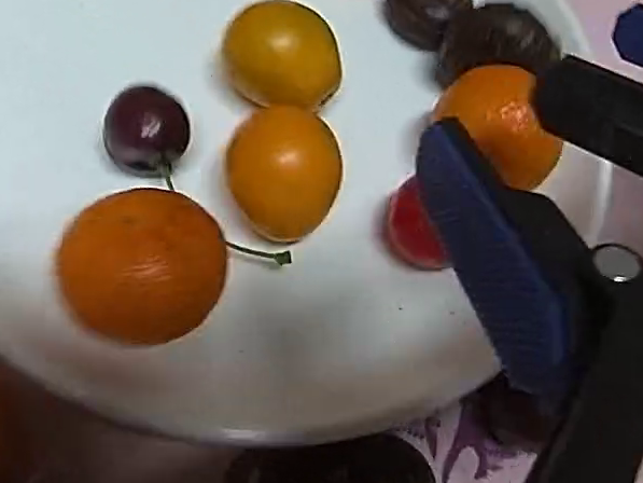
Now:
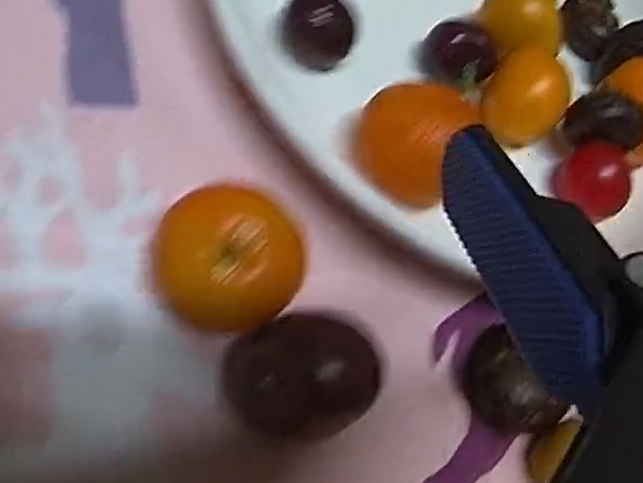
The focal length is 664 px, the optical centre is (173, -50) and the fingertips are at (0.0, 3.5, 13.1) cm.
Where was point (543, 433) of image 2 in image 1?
out of view
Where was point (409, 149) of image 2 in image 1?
[118, 286]
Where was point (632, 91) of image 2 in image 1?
[469, 120]
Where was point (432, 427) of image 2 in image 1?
out of view
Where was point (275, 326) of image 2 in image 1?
out of view
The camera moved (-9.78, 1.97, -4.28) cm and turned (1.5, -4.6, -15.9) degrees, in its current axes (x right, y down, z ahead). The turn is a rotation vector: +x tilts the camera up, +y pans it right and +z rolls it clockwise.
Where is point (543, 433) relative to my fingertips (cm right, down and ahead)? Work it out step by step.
In image 1: out of view, so can't triangulate
Depth by eye ~ 14.1 cm
Right of the camera ~ 11.5 cm
Down from the camera ~ 15.0 cm
Offset = (right, down, depth) - fingertips = (11.5, 15.0, 14.1) - (0.0, 3.5, 13.1) = (11.5, 11.5, 1.0) cm
Between the fingers? no
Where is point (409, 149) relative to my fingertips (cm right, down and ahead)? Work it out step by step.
In image 1: (118, 286)
Lens distortion: too large to triangulate
Depth by eye ~ 18.4 cm
Right of the camera ~ 7.1 cm
Down from the camera ~ 5.9 cm
Offset = (right, down, depth) - fingertips = (7.1, 5.9, 18.4) - (0.0, 3.5, 13.1) = (7.1, 2.4, 5.3) cm
Between the fingers? no
